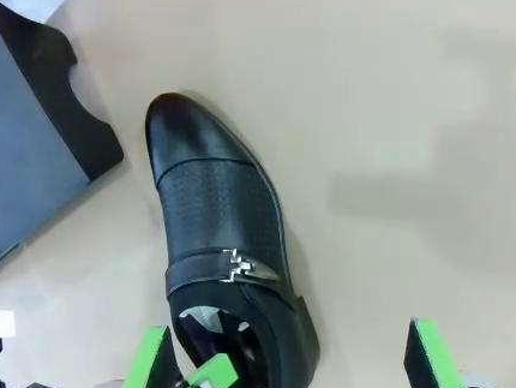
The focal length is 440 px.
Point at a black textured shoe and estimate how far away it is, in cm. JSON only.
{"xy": [234, 304], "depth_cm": 29.1}
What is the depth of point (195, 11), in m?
0.350
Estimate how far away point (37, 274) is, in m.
0.490
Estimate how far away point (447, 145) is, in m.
0.304
